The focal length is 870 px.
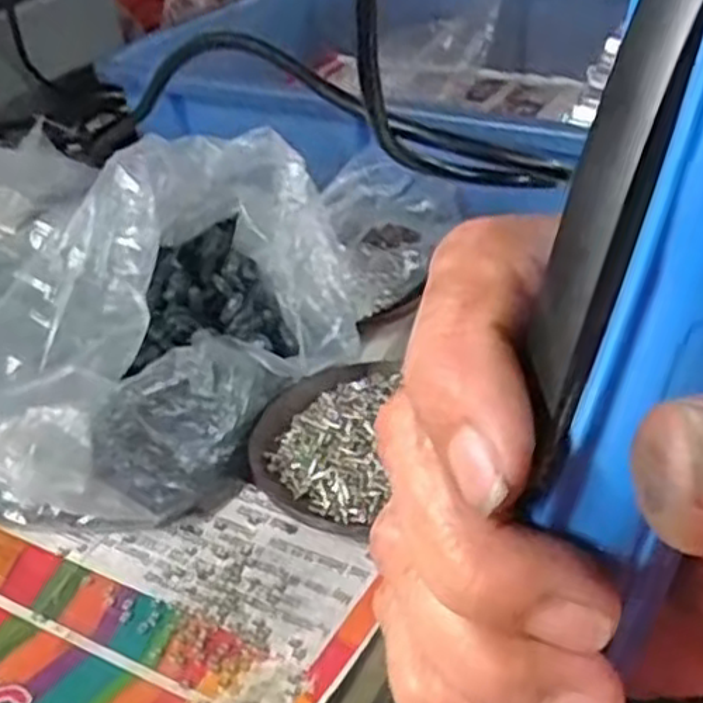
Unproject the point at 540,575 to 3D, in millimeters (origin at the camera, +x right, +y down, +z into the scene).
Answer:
(28, 33, 123)

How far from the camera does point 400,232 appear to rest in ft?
1.795

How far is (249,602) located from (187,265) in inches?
8.50

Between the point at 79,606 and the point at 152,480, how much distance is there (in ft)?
0.192

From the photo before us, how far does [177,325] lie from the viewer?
0.443 m

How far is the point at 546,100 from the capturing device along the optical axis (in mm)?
748

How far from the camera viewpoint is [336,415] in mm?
394

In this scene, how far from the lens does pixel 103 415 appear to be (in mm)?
343

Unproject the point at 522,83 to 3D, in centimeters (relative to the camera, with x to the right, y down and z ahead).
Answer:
(14.4, -21.7, 76.4)

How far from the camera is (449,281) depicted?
133 mm

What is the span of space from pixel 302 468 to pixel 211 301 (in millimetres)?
127

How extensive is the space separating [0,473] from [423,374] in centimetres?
26.1

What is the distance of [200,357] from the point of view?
0.391 meters

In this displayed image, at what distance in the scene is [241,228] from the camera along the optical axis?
489 mm

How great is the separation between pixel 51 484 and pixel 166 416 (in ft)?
0.175

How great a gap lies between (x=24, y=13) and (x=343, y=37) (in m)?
0.286

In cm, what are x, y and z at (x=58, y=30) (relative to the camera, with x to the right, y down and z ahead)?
(-22.5, -24.1, 72.8)

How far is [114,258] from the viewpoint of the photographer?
0.437 meters
